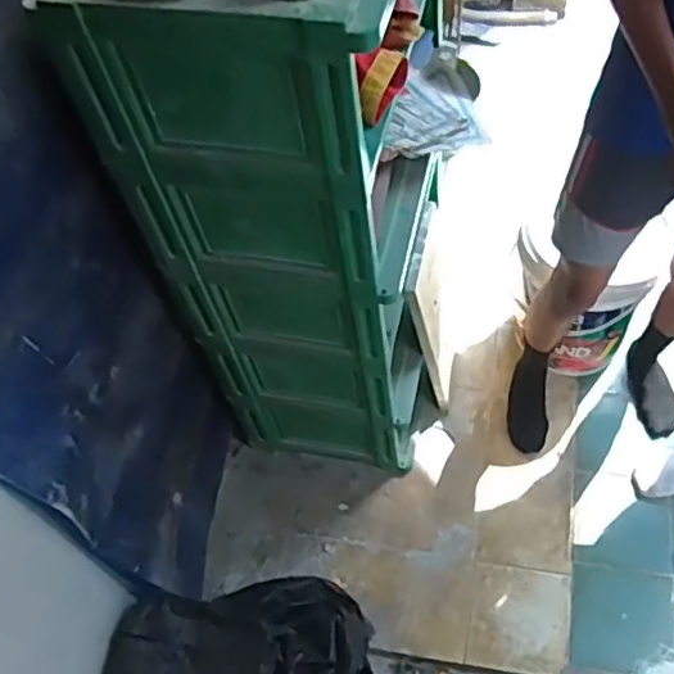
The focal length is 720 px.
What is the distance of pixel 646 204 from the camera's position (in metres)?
1.122

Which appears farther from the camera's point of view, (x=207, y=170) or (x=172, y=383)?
(x=172, y=383)

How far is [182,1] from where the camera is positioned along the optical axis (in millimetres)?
758

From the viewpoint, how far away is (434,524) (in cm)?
161.0

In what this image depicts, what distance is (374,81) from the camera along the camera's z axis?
96.8cm

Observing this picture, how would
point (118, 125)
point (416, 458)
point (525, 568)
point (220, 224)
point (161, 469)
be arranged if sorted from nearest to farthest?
point (118, 125) < point (220, 224) < point (161, 469) < point (525, 568) < point (416, 458)

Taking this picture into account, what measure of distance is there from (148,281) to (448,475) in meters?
0.831

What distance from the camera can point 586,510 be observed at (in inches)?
62.72

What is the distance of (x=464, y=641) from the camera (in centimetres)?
147.9

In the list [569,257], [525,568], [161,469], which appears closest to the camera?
[569,257]

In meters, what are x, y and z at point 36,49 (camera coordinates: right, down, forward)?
(-0.349, -0.336, 0.858)

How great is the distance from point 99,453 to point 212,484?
50.1 cm

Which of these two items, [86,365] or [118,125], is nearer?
[118,125]

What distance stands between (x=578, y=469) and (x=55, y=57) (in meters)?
1.338

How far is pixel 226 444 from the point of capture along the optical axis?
1.700 metres

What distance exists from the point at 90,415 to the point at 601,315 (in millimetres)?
1066

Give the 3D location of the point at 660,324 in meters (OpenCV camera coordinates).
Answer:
(0.744, -0.029, 1.598)

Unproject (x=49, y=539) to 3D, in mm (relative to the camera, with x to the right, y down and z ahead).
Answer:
(-408, 288, 1068)

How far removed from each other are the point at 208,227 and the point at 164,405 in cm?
41.2

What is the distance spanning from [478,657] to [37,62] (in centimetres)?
131.1

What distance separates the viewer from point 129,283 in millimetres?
1187

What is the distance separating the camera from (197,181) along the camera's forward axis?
1.012 m

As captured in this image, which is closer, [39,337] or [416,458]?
[39,337]
